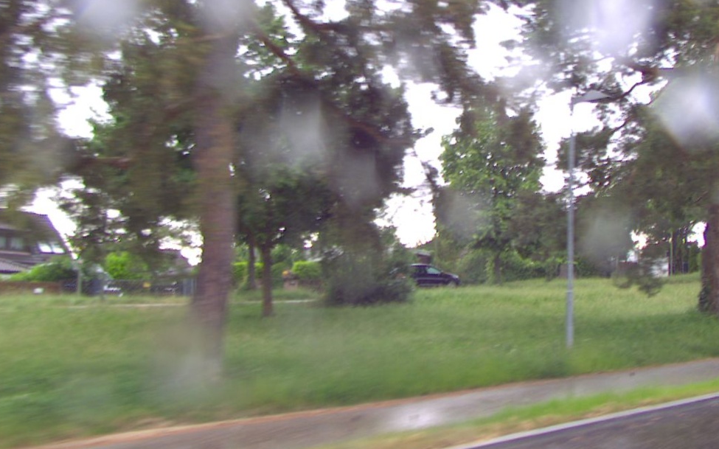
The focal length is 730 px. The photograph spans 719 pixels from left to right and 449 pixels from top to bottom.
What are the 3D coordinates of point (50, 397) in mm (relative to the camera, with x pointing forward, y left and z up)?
(7500, 3124, -1696)

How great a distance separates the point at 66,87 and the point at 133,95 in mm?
4346

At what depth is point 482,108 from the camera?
9.48 meters

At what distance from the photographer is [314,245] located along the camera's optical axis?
2639 cm

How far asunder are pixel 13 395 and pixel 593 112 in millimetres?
16058

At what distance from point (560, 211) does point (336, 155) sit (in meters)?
5.06

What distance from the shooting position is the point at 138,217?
11951mm

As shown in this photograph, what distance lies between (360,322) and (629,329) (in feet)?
20.7

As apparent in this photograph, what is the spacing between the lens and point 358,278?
85.4ft

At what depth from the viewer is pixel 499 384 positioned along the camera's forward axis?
10043mm

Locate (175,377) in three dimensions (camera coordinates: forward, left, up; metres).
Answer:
(8.99, 2.25, -1.81)

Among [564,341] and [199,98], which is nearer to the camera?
[199,98]

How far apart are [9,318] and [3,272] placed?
2688 centimetres

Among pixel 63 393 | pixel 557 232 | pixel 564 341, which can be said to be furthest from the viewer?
pixel 557 232

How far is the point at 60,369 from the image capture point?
10688 millimetres

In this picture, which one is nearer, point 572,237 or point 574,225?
point 574,225

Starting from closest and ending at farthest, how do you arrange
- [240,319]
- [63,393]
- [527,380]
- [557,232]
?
[63,393] < [527,380] < [557,232] < [240,319]

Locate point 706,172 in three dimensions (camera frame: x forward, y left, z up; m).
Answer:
(13.81, -6.68, 0.97)

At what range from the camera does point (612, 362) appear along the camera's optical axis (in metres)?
11.8

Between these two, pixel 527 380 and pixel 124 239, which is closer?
pixel 527 380

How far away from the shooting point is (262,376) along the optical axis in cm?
908

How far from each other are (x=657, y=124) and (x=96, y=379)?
29.6 ft

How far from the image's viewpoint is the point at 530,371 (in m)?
10.6
